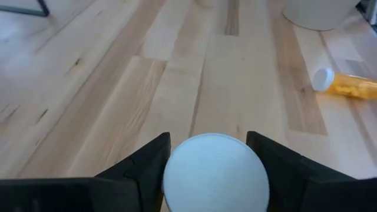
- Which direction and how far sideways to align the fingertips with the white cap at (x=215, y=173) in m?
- 0.001 m right.
